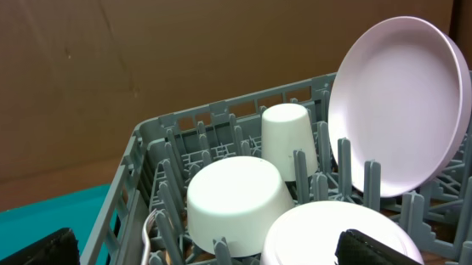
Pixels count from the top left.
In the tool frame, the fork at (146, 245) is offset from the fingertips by 70 mm left, 165 mm down and 164 mm forward.
